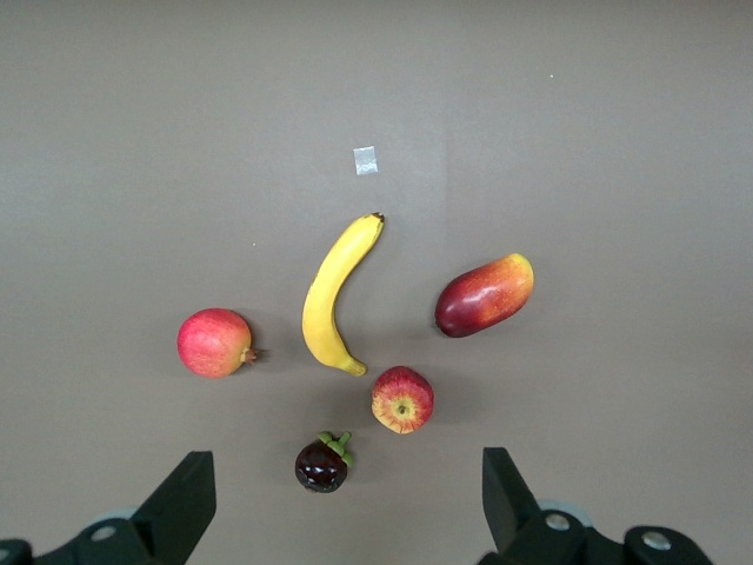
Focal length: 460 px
**What's the fingertip-to-target distance if the target is the small red apple at (401, 393) (mm)? Answer in JSON.**
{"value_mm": 326}

**In the wrist cam, what up/down offset separates the end effector's pointing axis from the dark purple fruit at (322, 462) (mm)? Answer in JSON. Use signs: + is up.**
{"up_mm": -165}

**Camera-to-banana at (322, 338) range (mm)? Answer in JSON.**
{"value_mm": 510}

**Is the banana at (322, 338) on the gripper's right or left side? Answer in JSON.**
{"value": "left"}

**Distance the end effector must still advance to draw even with the dark purple fruit at (322, 462) (mm)? Answer in JSON.**
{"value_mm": 337}

**Before grasping the dark purple fruit at (322, 462), does the gripper need to go left? Answer in JSON.**
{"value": true}

